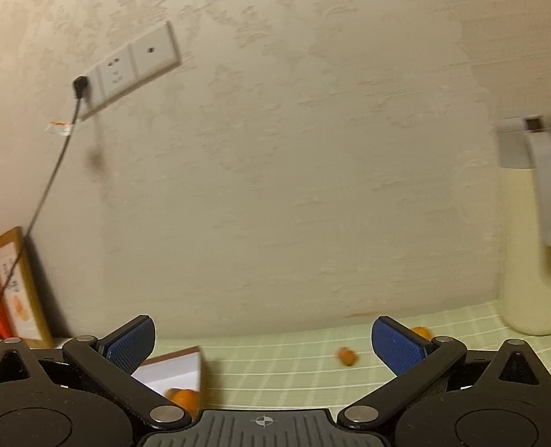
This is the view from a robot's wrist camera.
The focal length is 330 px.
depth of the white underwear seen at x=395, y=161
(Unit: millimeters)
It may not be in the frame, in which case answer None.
None

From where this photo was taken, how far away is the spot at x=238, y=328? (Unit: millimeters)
It's about 591 millimeters away.

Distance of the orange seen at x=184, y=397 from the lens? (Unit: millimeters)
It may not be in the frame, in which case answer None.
365 millimeters or so.

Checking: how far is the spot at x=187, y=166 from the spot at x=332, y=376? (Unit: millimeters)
It's about 392 millimeters.

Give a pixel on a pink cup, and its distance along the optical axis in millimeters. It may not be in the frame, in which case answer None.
None

